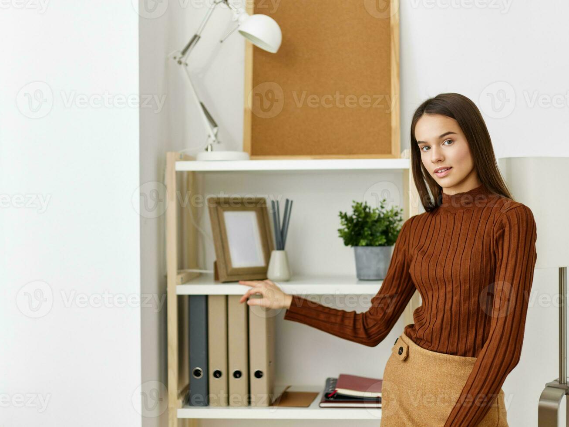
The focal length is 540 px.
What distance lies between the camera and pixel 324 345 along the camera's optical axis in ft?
6.01

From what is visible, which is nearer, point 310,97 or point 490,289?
point 490,289

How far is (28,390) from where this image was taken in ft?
4.87

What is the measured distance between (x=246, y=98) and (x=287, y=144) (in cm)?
20

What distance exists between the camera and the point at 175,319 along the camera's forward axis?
5.17 ft

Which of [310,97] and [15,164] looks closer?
[15,164]

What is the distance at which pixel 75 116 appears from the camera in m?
1.48

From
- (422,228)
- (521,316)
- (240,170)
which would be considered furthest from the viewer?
(240,170)

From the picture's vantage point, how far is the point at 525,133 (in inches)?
70.1

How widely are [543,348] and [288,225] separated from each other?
0.93 m

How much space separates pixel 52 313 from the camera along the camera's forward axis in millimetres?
1486

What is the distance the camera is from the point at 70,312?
1485mm

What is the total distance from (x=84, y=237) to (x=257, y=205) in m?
0.53

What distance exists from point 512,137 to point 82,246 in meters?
1.37

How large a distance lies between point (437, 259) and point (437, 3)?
102 centimetres

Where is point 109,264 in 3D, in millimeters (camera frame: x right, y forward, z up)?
(-472, 1480, -138)

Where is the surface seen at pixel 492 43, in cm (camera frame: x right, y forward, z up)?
(69, 178, 56)

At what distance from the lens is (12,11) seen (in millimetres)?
1489

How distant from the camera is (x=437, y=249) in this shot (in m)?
1.20

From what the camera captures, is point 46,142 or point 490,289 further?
point 46,142

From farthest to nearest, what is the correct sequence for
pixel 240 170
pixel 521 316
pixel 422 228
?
pixel 240 170, pixel 422 228, pixel 521 316

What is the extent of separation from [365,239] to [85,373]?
0.86m

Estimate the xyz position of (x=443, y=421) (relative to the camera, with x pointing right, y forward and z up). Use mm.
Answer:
(333, 1131, -434)
